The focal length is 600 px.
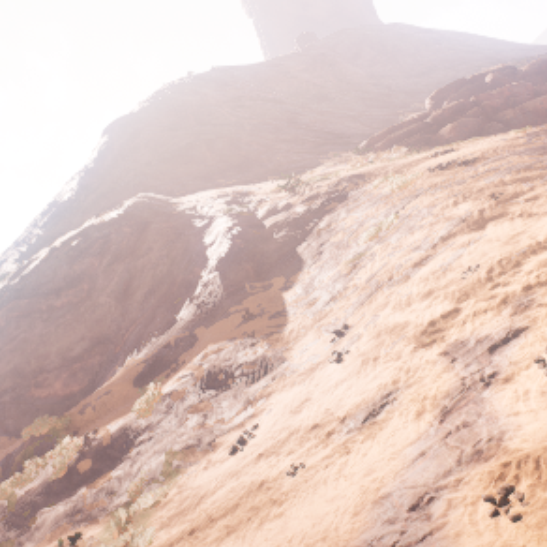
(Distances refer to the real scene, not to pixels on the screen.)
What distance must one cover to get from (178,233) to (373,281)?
12520 mm

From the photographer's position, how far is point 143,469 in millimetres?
14918

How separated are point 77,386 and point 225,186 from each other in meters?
14.0

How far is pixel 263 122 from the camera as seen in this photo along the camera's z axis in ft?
136

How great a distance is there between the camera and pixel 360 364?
1255 cm

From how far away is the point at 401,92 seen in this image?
59644 mm

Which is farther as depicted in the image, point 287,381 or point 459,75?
point 459,75

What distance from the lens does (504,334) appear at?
991cm

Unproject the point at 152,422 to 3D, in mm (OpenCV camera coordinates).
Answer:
(-3193, 3764, 16260)

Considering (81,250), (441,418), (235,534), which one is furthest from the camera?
(81,250)

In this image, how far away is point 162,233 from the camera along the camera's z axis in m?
26.4

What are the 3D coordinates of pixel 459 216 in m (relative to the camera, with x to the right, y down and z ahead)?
(4.74, -1.55, 15.44)

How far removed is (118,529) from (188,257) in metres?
12.6

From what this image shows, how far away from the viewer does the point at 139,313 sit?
79.1 feet

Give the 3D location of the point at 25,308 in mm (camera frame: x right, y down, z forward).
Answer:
(-11133, 1397, 26872)

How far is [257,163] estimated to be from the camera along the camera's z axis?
115 ft

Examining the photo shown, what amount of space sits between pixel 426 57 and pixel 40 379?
6104 centimetres

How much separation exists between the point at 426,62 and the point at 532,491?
2736 inches

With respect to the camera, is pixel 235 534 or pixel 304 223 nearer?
pixel 235 534

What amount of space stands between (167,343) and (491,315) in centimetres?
1259

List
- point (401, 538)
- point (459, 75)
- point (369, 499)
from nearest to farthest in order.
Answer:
point (401, 538) → point (369, 499) → point (459, 75)

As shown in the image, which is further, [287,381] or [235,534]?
[287,381]

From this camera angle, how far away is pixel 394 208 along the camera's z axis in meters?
18.4
